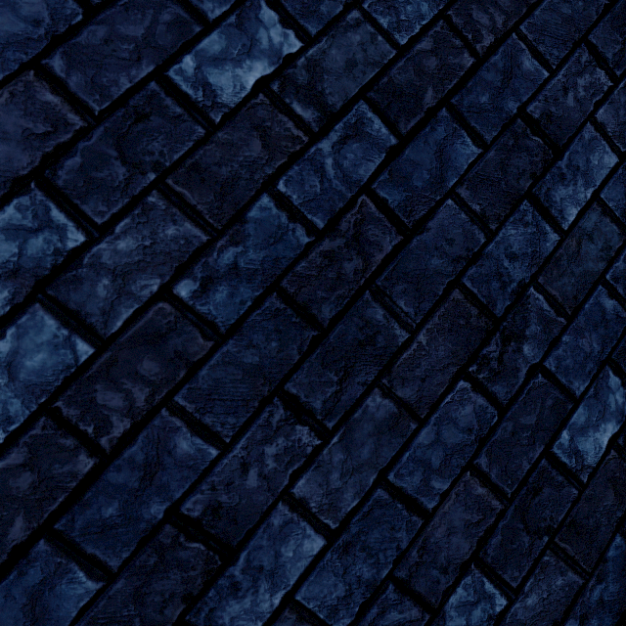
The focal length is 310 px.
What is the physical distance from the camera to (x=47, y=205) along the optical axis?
2.35 feet

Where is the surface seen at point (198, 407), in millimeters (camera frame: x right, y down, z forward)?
(-281, 231, 765)

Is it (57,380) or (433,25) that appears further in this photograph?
(433,25)

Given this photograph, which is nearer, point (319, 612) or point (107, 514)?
point (107, 514)

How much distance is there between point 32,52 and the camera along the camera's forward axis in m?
0.72

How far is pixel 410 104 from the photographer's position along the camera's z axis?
0.90 m

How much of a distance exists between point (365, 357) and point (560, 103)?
104 cm

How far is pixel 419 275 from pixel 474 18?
2.69 ft

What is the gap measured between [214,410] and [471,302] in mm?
774

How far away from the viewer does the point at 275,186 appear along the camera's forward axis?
820mm

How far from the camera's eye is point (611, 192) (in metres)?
1.04

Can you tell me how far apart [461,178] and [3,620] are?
5.10ft

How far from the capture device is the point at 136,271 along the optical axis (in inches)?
29.5

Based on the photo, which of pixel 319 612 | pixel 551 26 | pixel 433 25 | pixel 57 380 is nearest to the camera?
pixel 57 380

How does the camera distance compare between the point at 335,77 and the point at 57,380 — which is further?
the point at 335,77

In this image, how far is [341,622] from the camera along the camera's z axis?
0.81m

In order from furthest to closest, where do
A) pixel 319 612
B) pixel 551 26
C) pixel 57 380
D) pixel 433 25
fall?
pixel 551 26 > pixel 433 25 > pixel 319 612 > pixel 57 380

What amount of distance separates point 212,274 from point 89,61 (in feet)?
1.89

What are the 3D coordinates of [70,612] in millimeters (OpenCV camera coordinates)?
(-540, 669, 698)

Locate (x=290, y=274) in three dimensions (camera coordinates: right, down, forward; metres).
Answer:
(-0.06, -0.10, 0.82)

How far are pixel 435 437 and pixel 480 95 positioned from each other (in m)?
1.03

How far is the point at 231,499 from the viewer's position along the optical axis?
2.53ft

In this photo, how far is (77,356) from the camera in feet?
2.36
